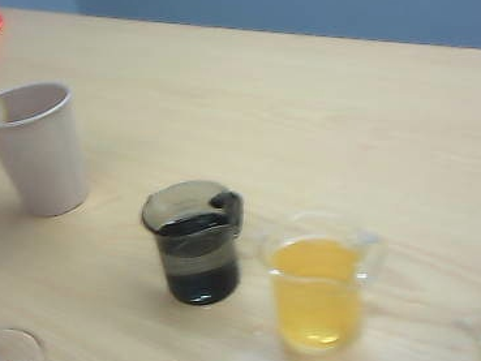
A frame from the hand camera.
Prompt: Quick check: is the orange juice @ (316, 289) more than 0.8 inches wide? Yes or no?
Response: Yes

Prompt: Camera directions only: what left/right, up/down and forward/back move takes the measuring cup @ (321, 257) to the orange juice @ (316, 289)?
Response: 0.3 inches left; 0.5 inches down; 1.1 inches back

